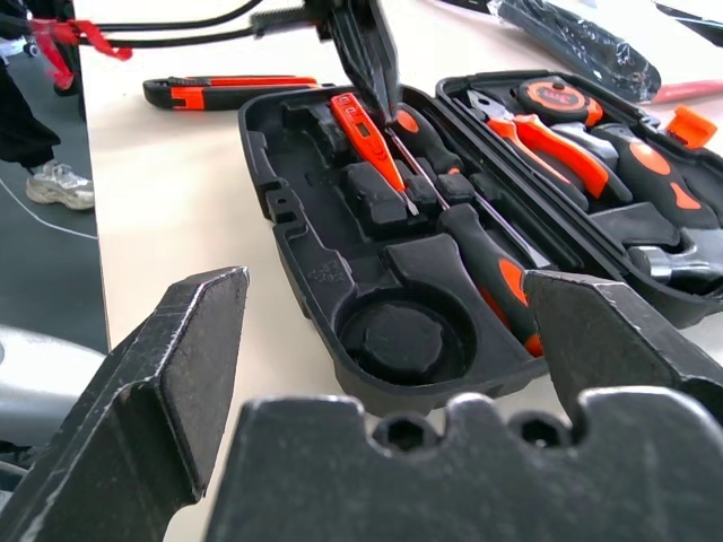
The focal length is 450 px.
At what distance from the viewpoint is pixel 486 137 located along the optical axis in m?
0.28

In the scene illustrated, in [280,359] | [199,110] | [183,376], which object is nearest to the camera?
[183,376]

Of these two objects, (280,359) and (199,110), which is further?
(199,110)

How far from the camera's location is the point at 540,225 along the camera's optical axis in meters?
0.23

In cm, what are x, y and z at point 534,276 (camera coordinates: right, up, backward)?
(3.8, -0.2, -9.5)

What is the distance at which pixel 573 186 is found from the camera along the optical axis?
0.845ft

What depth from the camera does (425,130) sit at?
292 millimetres

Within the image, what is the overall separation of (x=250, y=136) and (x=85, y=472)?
24.6cm

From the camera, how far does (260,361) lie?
18.7cm

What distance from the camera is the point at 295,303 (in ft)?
0.70

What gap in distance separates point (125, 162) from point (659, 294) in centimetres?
31.7

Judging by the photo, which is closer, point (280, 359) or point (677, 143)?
point (280, 359)

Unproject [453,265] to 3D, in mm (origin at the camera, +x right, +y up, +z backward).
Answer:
(46, 1, -211)

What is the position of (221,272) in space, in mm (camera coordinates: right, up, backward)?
(-27, -1, -91)

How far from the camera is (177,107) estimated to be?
33.4 centimetres

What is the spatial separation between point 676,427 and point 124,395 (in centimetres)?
6.4

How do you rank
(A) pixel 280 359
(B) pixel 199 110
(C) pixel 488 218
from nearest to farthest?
(A) pixel 280 359
(C) pixel 488 218
(B) pixel 199 110

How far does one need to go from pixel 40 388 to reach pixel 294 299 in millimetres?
253

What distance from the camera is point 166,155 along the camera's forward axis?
0.994 feet

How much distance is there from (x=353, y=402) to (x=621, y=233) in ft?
0.77

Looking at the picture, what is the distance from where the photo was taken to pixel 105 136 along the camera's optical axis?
0.32m

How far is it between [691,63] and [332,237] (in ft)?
1.50
